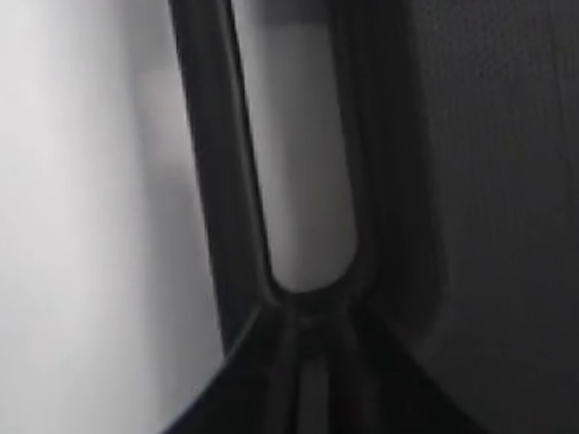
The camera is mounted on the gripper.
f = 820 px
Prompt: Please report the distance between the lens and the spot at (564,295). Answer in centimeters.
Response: 17.9 cm.

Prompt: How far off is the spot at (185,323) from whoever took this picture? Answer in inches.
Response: 4.2 in.

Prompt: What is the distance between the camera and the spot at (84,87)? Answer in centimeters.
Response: 21.6 cm.

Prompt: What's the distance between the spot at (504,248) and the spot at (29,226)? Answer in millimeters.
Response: 124 mm.

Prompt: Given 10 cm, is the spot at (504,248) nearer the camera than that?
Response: Nope.

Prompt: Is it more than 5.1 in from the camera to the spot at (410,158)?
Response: Yep.

